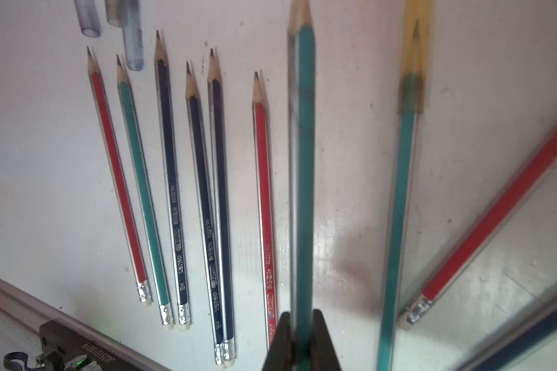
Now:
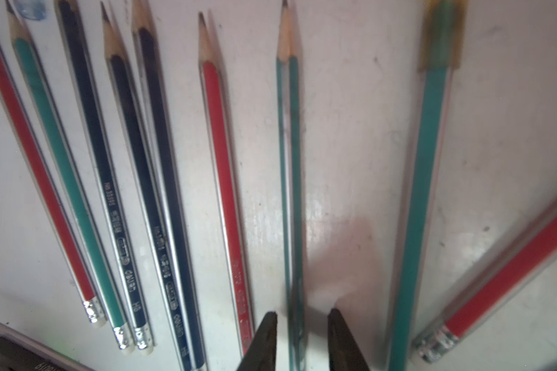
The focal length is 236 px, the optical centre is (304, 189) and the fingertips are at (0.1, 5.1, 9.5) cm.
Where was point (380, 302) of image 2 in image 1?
[375, 278]
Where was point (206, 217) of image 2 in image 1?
[245, 213]
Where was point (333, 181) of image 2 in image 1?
[342, 185]
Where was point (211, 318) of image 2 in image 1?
[242, 297]
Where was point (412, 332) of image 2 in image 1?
[399, 302]
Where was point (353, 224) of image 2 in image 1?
[356, 218]
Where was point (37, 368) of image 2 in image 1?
[83, 347]
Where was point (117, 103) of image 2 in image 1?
[190, 128]
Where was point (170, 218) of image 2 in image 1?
[219, 212]
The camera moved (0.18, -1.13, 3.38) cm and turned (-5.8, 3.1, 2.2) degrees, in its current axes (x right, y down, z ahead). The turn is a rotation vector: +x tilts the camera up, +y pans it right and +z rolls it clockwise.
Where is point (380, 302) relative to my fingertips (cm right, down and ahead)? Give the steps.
In image 1: (375, 278)
Lens distortion: small
Without the rotation = (375, 278) rotated by (5.8, -3.1, -2.2) degrees = (362, 248)
Parallax in y = 248 − 302 = -54 px
Pixels from centre = 248 − 189 = 59 px
Depth = (focal length × move down − pixels from centre × move ahead) / parallax = (236 × (-1.13) − 59 × 3.38) / (-54) = (-266.68 − 199.42) / (-54) = -466.1 / (-54) = 8.6 cm
Right of the camera ≈ 2.8 cm
Down from the camera ≈ 3.9 cm
Offset = (right, down, depth) − fingertips = (2.8, 3.9, 8.6) − (0.1, 5.1, 9.5) = (2.7, -1.2, -0.9) cm
Between the fingers? maybe
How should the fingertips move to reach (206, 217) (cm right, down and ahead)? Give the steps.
In image 1: (245, 213)
Lens distortion: small
Without the rotation = (245, 213) rotated by (5.8, -3.1, -2.2) degrees = (232, 192)
Parallax in x = 232 − 206 = 26 px
Pixels from centre = 232 − 304 = -72 px
Depth = (focal length × move right − pixels from centre × move ahead) / parallax = (236 × 0.18 − (-72) × 3.38) / 26 = (42.48 − (-243.36)) / 26 = 285.84 / 26 = 11.0 cm
Right of the camera = (x − centre x) × depth / focal length = (206 − 304) × 11.0 / 236 = -4.6 cm
Down from the camera = (y − centre y) × depth / focal length = (217 − 189) × 11.0 / 236 = 1.3 cm
Offset = (right, down, depth) − fingertips = (-4.6, 1.3, 11.0) − (0.1, 5.1, 9.5) = (-4.7, -3.8, 1.5) cm
Between the fingers? no
